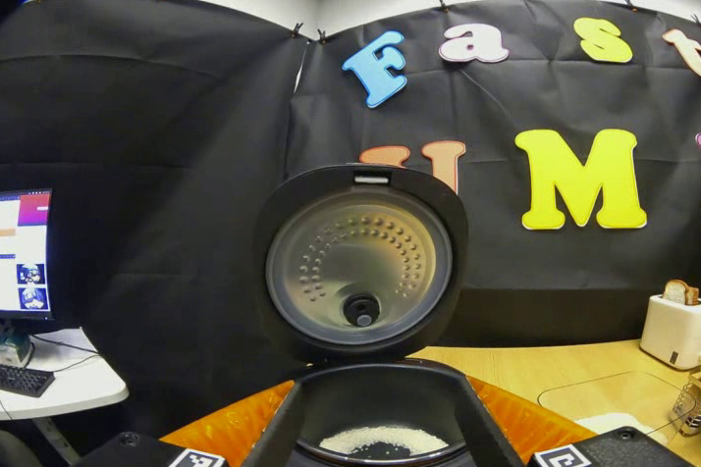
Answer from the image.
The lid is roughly twenty-one centimetres across.
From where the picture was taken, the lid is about twenty-nine centimetres away.
